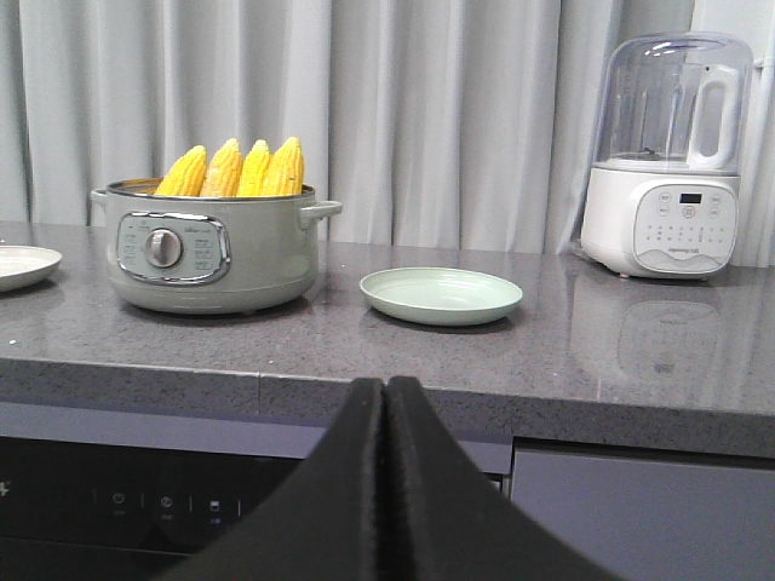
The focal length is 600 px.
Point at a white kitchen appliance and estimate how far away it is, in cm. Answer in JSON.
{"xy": [664, 164], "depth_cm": 90.2}
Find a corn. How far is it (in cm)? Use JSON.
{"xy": [236, 170], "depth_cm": 78.6}
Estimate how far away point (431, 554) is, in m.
0.063
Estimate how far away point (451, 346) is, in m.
0.608
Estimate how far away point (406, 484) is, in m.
0.082
